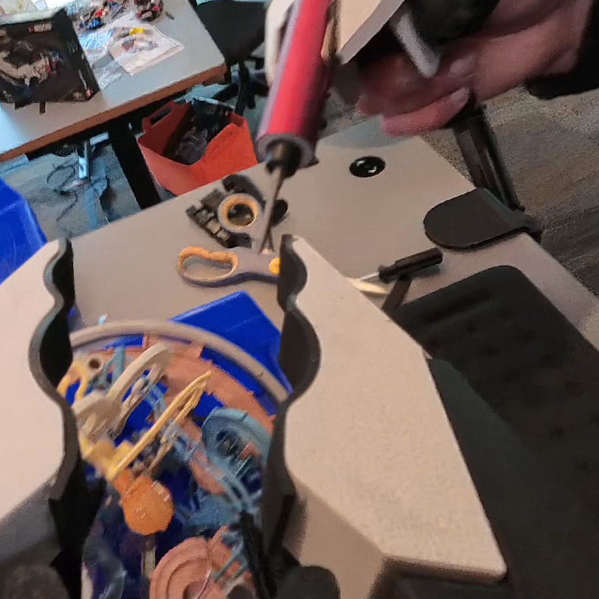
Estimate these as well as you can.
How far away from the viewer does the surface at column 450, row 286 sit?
43.4 cm
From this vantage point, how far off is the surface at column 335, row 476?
7.4 cm
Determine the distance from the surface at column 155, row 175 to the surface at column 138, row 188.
43.9 cm
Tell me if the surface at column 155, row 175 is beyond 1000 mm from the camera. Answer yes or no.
yes
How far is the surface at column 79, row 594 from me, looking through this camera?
23.9 cm
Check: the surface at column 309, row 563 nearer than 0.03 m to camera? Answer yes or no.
no
